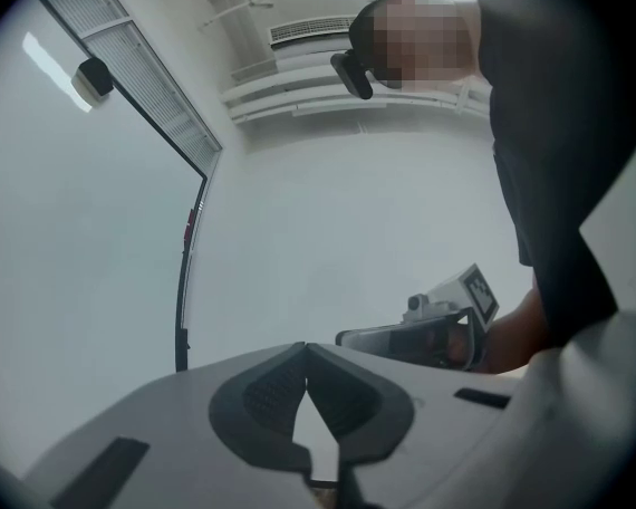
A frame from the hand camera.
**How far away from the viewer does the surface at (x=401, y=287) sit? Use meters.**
0.887 m.

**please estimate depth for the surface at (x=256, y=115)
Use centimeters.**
119.5 cm.

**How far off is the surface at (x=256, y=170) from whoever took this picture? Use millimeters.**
1350 mm.

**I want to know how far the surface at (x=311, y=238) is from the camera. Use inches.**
41.3 in.

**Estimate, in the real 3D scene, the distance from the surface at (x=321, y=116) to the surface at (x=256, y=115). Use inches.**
28.7 in.

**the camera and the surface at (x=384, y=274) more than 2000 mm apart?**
No.

